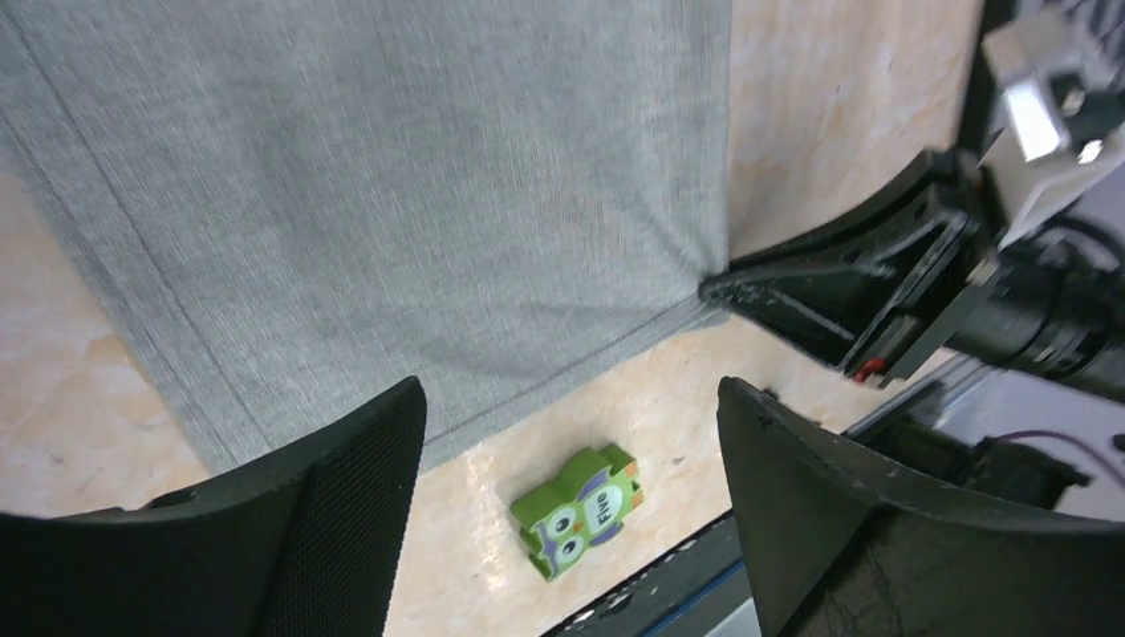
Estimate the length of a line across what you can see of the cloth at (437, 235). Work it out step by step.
Actual size ~ 27.5 cm
Edge pixels: (59, 235), (726, 235)
Size in the image = 726 - 59 = 667 px
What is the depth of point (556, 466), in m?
0.301
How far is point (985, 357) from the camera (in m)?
0.258
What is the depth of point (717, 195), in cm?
30.1
